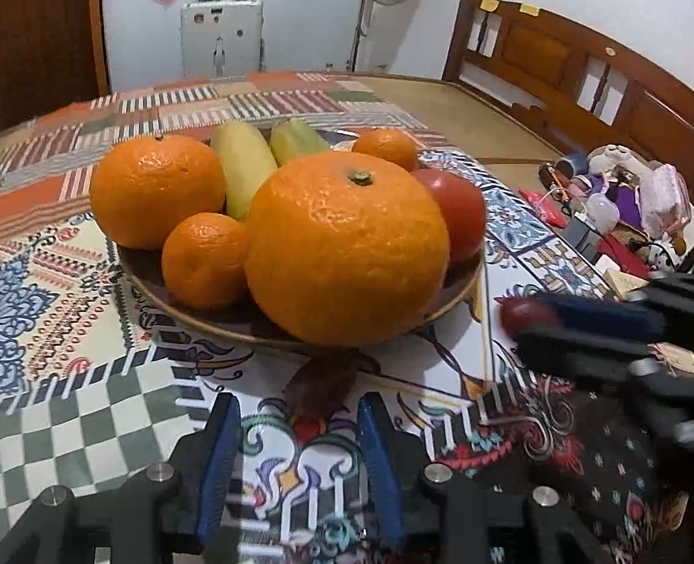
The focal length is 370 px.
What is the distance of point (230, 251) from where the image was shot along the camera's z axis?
12.3 centimetres

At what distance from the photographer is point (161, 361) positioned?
137 mm

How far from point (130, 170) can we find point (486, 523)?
6.35 inches

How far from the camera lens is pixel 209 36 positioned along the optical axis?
4.168 feet

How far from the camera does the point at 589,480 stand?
12.3 centimetres

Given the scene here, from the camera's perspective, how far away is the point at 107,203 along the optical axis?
4.84 inches

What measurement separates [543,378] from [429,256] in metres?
0.111

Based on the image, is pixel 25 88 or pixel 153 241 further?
pixel 25 88

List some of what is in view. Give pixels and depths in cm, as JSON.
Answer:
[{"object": "tomato", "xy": [457, 211], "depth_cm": 15.1}, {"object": "small mandarin", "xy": [203, 258], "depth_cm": 12.0}, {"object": "brown plate", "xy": [192, 316], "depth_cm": 12.6}, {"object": "big orange", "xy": [347, 250], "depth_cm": 9.1}]

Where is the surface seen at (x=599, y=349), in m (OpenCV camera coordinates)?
(0.084, 0.020, 0.098)

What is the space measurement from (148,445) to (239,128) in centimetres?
18.2

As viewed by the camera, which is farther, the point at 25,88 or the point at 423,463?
the point at 25,88

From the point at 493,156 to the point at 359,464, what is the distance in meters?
0.952

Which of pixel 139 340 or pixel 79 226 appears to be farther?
pixel 79 226

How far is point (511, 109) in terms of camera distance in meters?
1.290

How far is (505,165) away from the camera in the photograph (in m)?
0.862

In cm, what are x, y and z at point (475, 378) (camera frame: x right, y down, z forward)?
(5.9, 4.2, 15.4)

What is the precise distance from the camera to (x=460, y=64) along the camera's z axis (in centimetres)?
143.9
